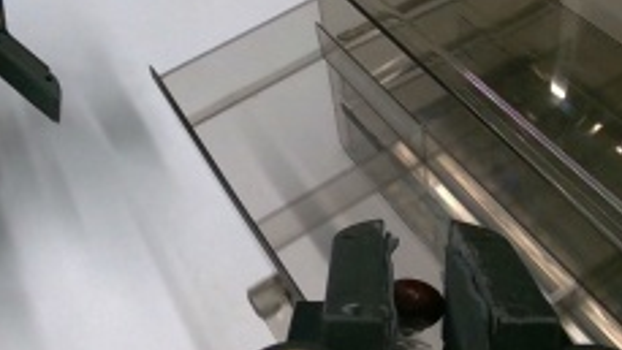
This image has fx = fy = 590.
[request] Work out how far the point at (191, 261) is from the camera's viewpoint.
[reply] Roughly 28.7 centimetres.
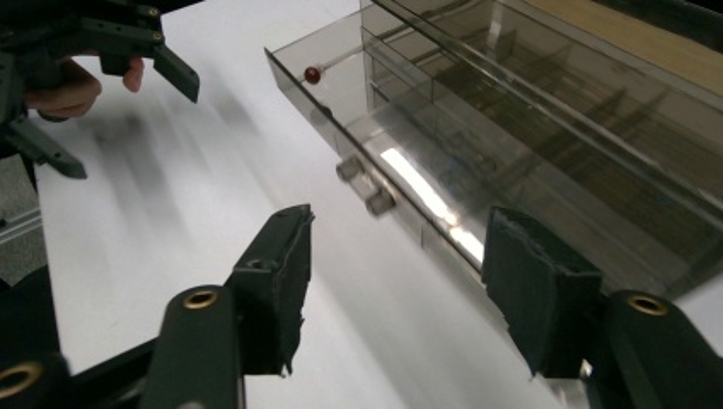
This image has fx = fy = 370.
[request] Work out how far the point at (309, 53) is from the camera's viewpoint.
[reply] Roughly 23.3 centimetres.
